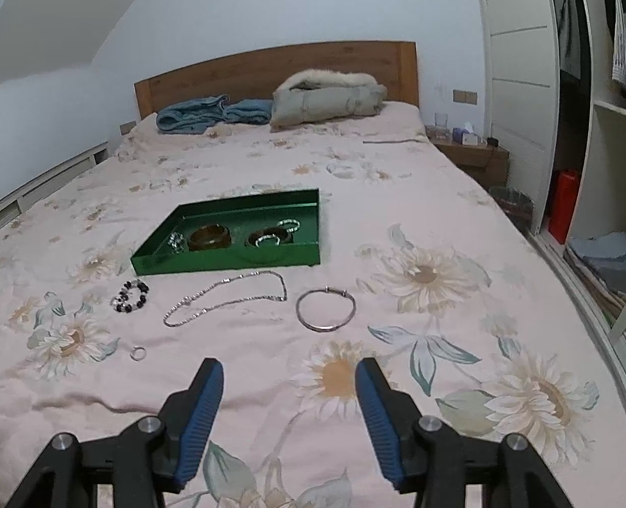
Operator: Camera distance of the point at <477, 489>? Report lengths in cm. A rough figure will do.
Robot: 16cm
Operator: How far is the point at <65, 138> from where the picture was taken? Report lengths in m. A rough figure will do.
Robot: 1.58m
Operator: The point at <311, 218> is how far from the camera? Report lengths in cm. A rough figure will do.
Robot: 55cm
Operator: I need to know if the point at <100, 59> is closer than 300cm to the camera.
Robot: yes
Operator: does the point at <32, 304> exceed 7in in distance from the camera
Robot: yes
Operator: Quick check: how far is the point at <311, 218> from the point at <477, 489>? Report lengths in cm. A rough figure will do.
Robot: 48cm
